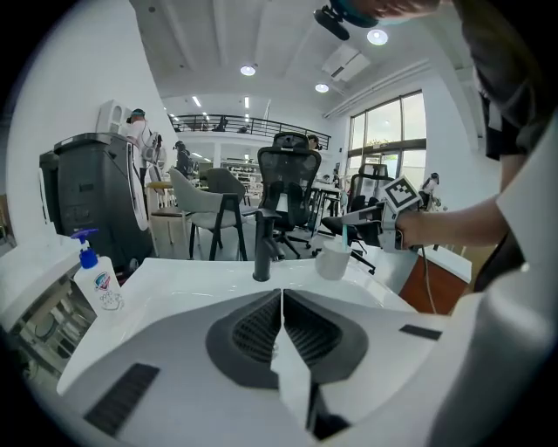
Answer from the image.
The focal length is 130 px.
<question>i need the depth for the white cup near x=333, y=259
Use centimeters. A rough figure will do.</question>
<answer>Somewhere near 32 cm.</answer>
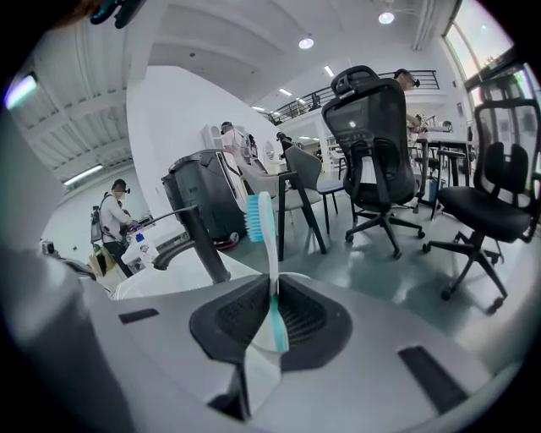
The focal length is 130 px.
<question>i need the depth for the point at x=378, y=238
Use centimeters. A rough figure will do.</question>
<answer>Somewhere near 87 cm.</answer>
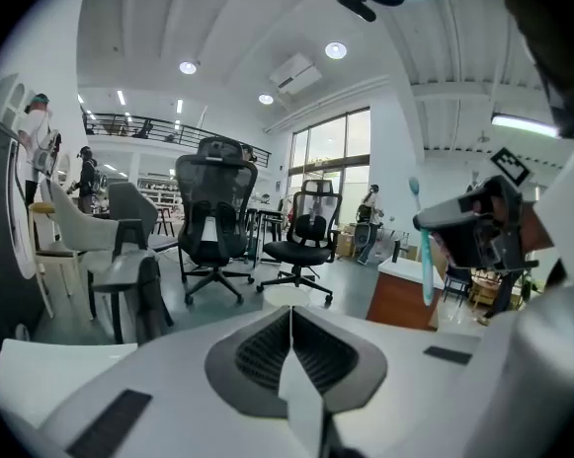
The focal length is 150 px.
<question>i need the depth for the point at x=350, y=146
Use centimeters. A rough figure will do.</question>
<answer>Somewhere near 399 cm.</answer>
